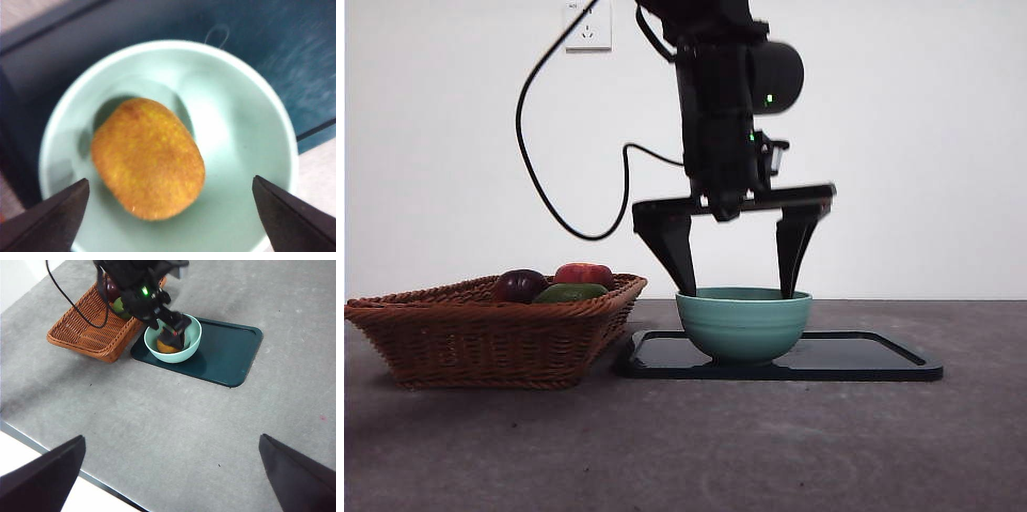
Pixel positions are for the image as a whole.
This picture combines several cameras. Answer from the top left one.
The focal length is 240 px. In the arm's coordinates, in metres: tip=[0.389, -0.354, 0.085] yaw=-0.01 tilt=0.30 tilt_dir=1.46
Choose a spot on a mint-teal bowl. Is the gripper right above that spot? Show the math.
Mint-teal bowl: at (247, 131)
Where the gripper would land: (173, 181)
Error right in the image ≈ 0.051 m
Error up in the image ≈ 0.024 m
Image right, in the arm's axes = (cos(yaw), sin(yaw)) = (cos(-0.01), sin(-0.01)) = (1.000, -0.010)
Image up, in the arm's axes = (-sin(yaw), cos(yaw)) = (0.010, 1.000)
Move = error right × image right + error up × image up = 0.051 × (1.000, -0.010) + 0.024 × (0.010, 1.000) = (0.051, 0.023) m
Target = tip + move = (0.389, -0.354) + (0.051, 0.023) = (0.440, -0.331) m
Distance to move = √(0.051² + 0.023²) = 0.056 m
Lined up (within 0.02 m)? 0.056 ≥ 0.02, so no
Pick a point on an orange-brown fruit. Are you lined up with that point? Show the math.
Orange-brown fruit: at (147, 157)
Where the gripper would land: (173, 181)
Error right in the image ≈ -0.013 m
Error up in the image ≈ 0.013 m
Image right, in the arm's axes = (cos(yaw), sin(yaw)) = (cos(-0.01), sin(-0.01)) = (1.000, -0.010)
Image up, in the arm's axes = (-sin(yaw), cos(yaw)) = (0.010, 1.000)
Move = error right × image right + error up × image up = -0.013 × (1.000, -0.010) + 0.013 × (0.010, 1.000) = (-0.013, 0.013) m
Target = tip + move = (0.389, -0.354) + (-0.013, 0.013) = (0.376, -0.341) m
Distance to move = √((-0.013)² + 0.013²) = 0.018 m
Lined up (within 0.02 m)? 0.018 < 0.02, so yes
